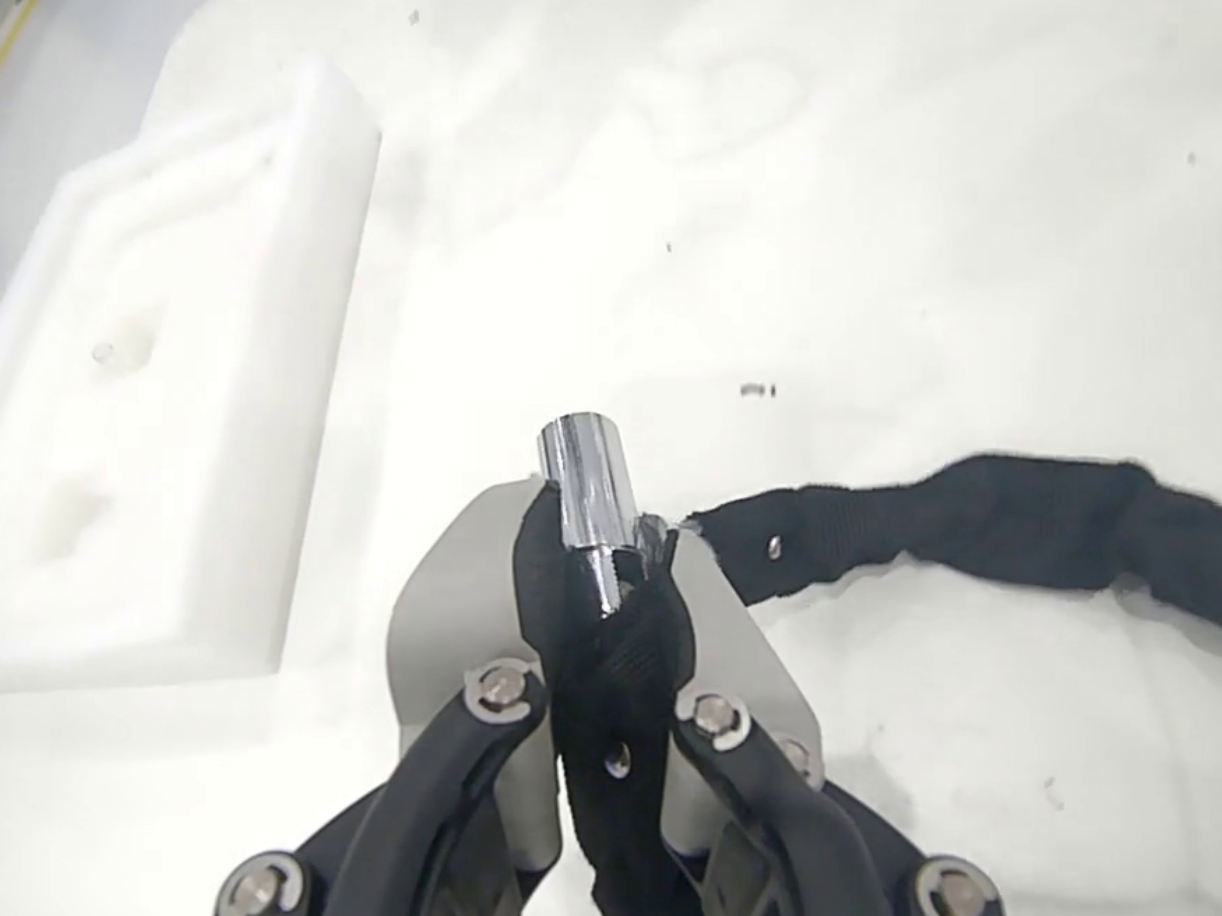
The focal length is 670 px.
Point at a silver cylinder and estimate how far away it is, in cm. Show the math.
Position in the image: (581, 447)
Edges: (561, 520), (635, 503)
Size in the image = sqrt((635 - 561)^2 + (520 - 503)^2) = 76 px
Actual size: about 1.4 cm
Depth = focal length * actual size / size in the image = 670 * 1.4 / 76 = 12.3 cm
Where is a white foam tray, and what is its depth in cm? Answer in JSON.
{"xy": [111, 520], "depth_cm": 26.5}
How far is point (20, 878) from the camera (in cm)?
25.5
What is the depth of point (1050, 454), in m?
0.185
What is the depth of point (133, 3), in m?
2.251
